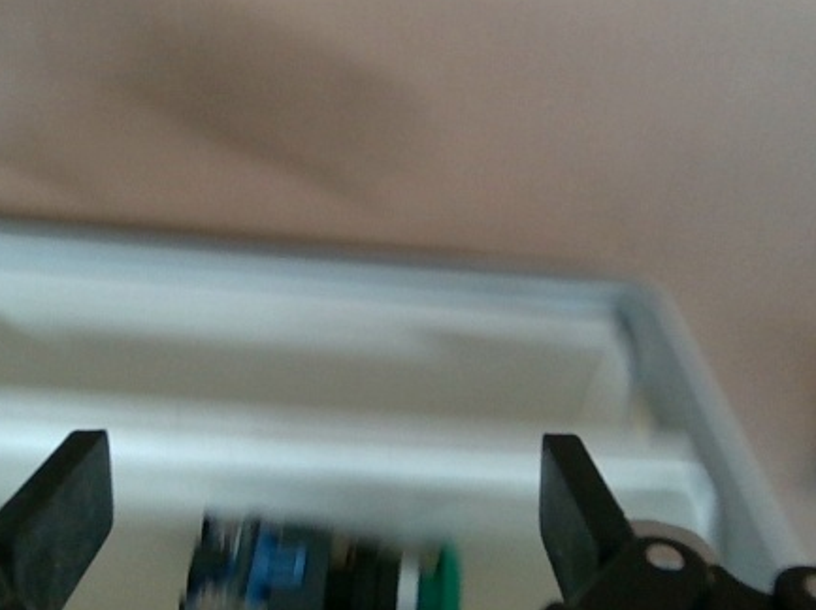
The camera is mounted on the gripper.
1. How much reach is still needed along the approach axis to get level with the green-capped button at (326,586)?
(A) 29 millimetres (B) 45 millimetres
A
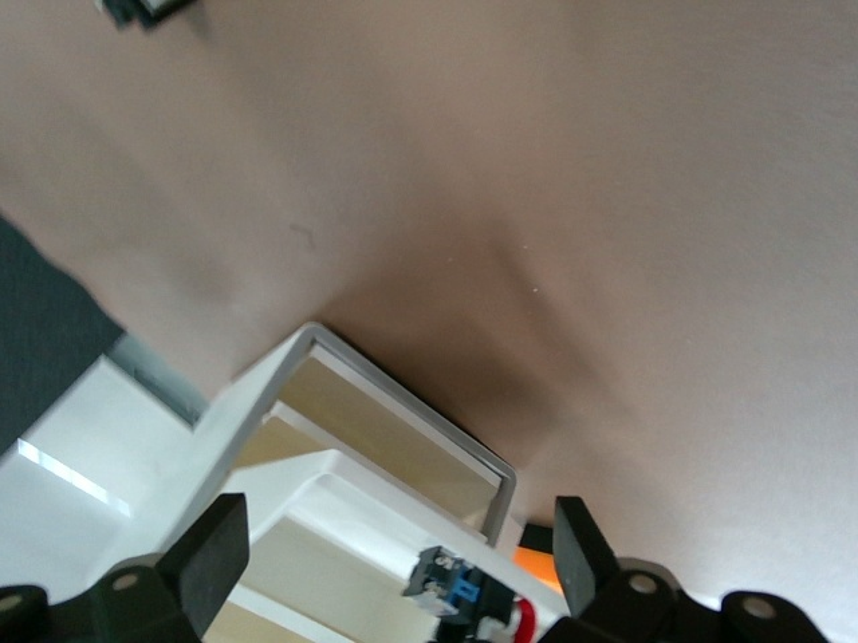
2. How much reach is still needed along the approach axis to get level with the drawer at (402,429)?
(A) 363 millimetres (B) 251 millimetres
A
